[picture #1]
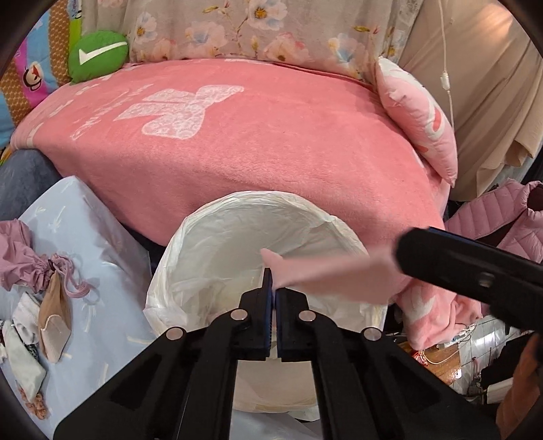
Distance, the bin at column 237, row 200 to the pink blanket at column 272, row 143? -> About 116 mm, straight-line.
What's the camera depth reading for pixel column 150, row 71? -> Pixel column 150, row 71 sits about 516 mm away.
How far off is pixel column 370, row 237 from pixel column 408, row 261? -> Close to 249 mm.
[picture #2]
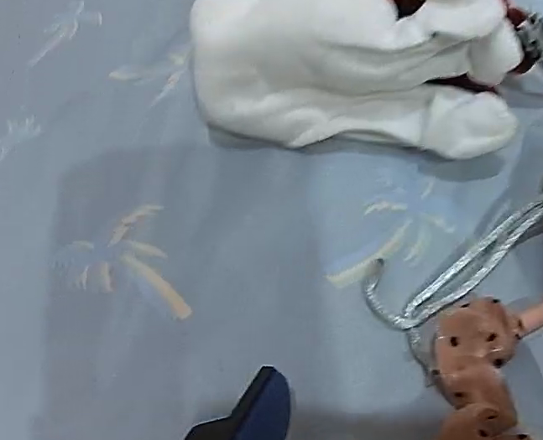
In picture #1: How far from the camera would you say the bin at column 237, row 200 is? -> 253 mm.
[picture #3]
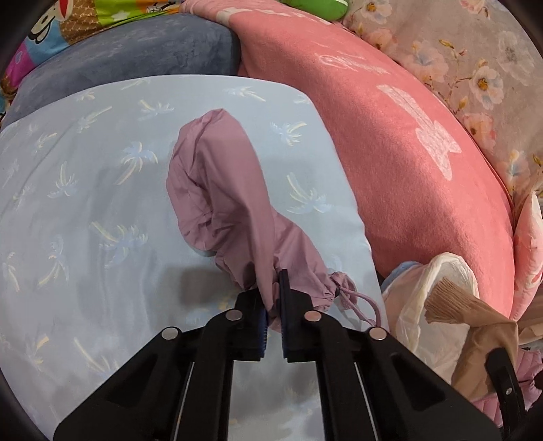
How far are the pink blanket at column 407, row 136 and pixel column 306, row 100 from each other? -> That's roughly 163 mm.
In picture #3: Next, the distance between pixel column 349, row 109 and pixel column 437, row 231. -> I get 241 mm.
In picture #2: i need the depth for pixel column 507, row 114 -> It's roughly 141 mm from the lens.
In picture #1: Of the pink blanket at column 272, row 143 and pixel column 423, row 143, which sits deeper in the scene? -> I think pixel column 423, row 143.
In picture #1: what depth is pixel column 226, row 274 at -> About 366 mm from the camera.
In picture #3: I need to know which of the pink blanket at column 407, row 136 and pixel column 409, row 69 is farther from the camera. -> Pixel column 409, row 69 lies farther out.
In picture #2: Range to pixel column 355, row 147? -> Pixel column 355, row 147 sits about 172 mm away.
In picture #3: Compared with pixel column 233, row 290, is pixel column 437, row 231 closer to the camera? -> nope
